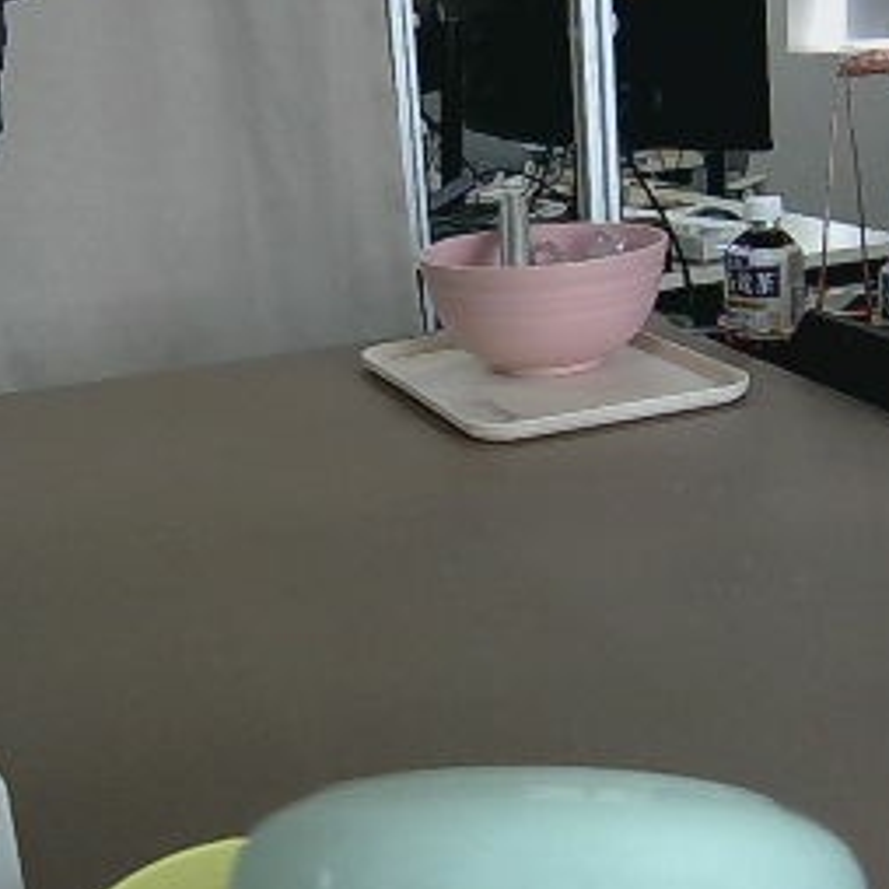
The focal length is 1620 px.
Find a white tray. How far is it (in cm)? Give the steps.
Pixel: (649, 376)
Opposite edges: (397, 386), (747, 386)
Size in the image = 747 - 397 = 350 px
Physical size ≈ 26.1 cm
Depth = focal length × physical size / size in the image = 1620 × 26.1 / 350 = 120.8 cm
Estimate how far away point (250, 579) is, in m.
0.90
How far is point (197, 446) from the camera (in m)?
1.17
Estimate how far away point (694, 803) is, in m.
0.12
